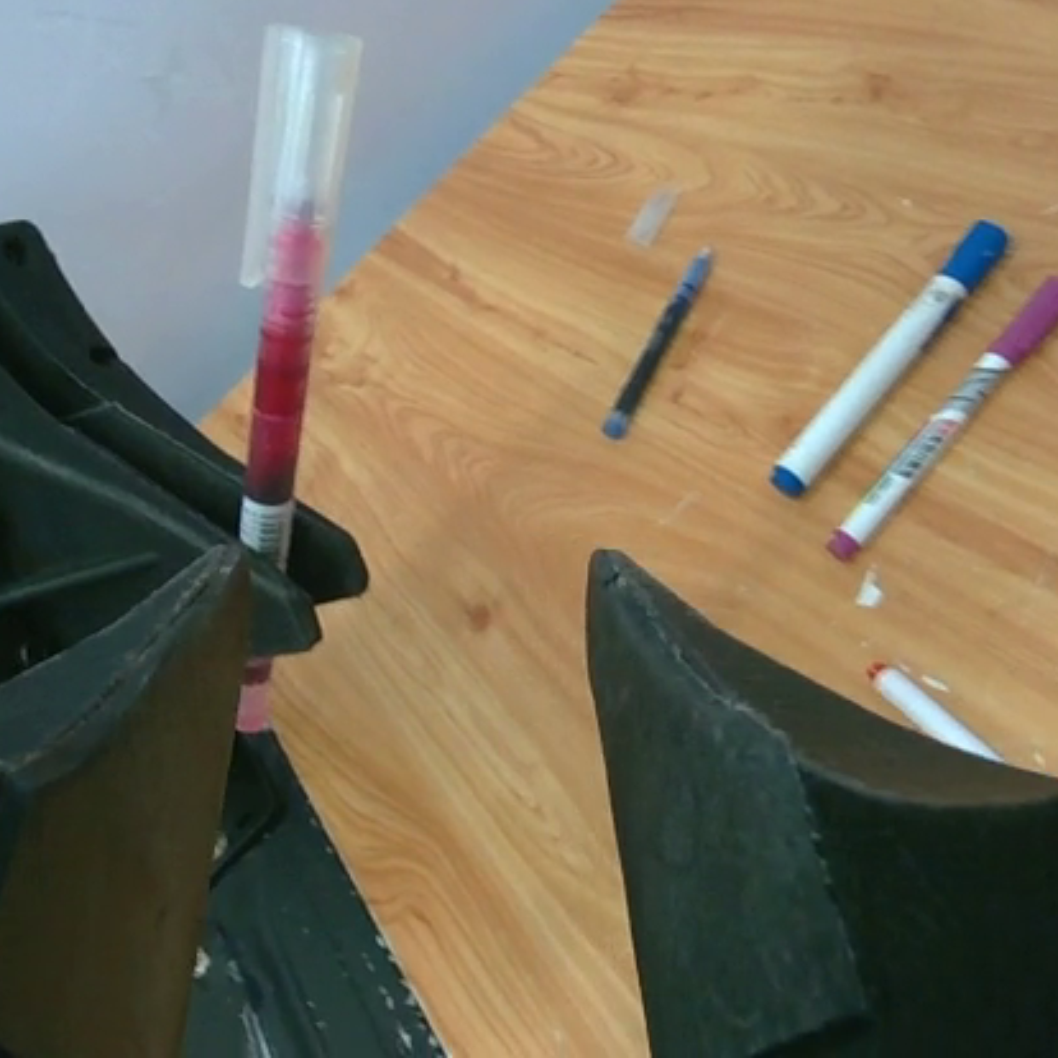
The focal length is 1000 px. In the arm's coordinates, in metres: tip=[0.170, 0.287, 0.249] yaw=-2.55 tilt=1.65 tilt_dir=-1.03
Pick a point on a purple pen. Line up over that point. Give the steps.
Purple pen: pixel (1031, 328)
Spot straight below the gripper: (846, 996)
Error right in the image ≈ 0.138 m
Error up in the image ≈ 0.207 m
Image right, in the arm's axes = (cos(yaw), sin(yaw)) = (cos(-2.55), sin(-2.55)) = (-0.830, -0.558)
Image up, in the arm's axes = (-sin(yaw), cos(yaw)) = (0.558, -0.830)
Move = error right × image right + error up × image up = 0.138 × (-0.830, -0.558) + 0.207 × (0.558, -0.830) = (0.001, -0.249) m
Target = tip + move = (0.170, 0.287) + (0.001, -0.249) = (0.171, 0.038) m
Distance to move = √(0.001² + (-0.249)²) = 0.249 m
Lined up already (within 0.02 m)? 0.249 ≥ 0.02, so no
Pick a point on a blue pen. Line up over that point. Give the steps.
Blue pen: pixel (985, 241)
Spot straight below the gripper: (846, 996)
Error right in the image ≈ 0.142 m
Error up in the image ≈ 0.256 m
Image right, in the arm's axes = (cos(yaw), sin(yaw)) = (cos(-2.55), sin(-2.55)) = (-0.830, -0.558)
Image up, in the arm's axes = (-sin(yaw), cos(yaw)) = (0.558, -0.830)
Move = error right × image right + error up × image up = 0.142 × (-0.830, -0.558) + 0.256 × (0.558, -0.830) = (0.025, -0.292) m
Target = tip + move = (0.170, 0.287) + (0.025, -0.292) = (0.195, -0.005) m
Distance to move = √(0.025² + (-0.292)²) = 0.293 m
Lined up already (within 0.02 m)? 0.293 ≥ 0.02, so no
